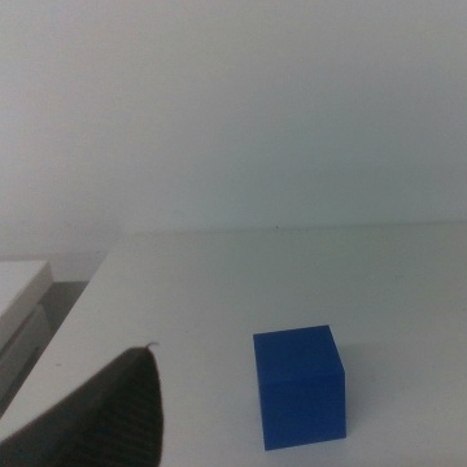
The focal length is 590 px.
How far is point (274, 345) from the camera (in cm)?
35.6
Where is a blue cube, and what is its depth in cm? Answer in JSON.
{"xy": [296, 352], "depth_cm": 34.8}
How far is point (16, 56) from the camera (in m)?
0.547
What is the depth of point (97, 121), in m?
0.578
